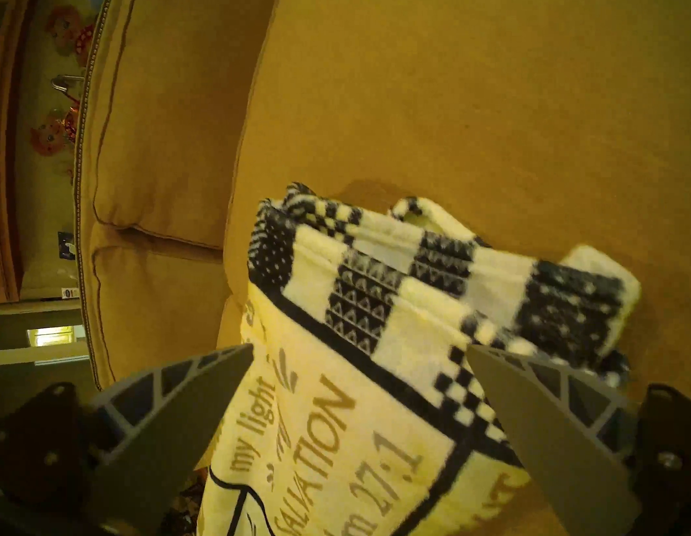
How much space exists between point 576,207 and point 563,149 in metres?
0.036

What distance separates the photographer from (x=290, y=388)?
0.251 meters

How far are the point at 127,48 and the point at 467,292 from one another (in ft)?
1.961

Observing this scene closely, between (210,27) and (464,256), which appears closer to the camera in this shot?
(464,256)

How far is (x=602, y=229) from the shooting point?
0.163 metres

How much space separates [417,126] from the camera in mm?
244

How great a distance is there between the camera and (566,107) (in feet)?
0.556

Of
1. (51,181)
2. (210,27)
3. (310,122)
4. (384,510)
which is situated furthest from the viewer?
(51,181)

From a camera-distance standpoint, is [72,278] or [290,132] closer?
[290,132]

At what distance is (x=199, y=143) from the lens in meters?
0.498

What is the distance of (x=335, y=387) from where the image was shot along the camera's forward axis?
0.733 feet

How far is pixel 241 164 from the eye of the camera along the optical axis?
464mm

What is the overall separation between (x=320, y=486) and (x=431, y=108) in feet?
1.035

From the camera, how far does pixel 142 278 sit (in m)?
0.616

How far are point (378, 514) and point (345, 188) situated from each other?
0.278 metres

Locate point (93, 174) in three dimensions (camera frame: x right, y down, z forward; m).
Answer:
(-0.463, -0.170, 0.529)

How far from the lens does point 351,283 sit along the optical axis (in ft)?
0.705

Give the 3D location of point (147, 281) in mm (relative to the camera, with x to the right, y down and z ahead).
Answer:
(-399, 27, 620)

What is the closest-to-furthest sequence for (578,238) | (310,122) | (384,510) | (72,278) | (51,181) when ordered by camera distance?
(578,238) < (384,510) < (310,122) < (51,181) < (72,278)

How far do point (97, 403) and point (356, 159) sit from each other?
27.1cm

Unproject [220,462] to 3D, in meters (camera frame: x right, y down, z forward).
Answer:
(-0.150, 0.231, 0.358)

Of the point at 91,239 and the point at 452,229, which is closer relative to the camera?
the point at 452,229

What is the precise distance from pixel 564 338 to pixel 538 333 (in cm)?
1.3
